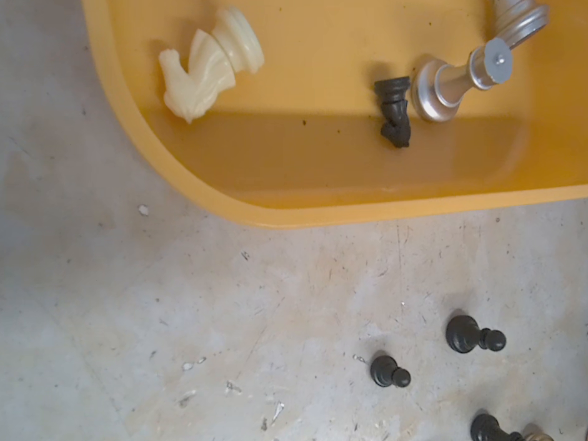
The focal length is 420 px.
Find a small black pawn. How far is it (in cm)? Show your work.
Position in the image: (468, 336)
Endpoints: (447, 325), (498, 350)
Apparent span = √((498 - 447)² + (350 - 325)²) = 57 px
True span ≈ 3.0 cm
Depth = focal length × true span / apparent span = 420 × 3.0 / 57 = 22.1 cm
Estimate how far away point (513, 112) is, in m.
0.252
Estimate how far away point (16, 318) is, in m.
0.154
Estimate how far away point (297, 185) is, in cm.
19.5
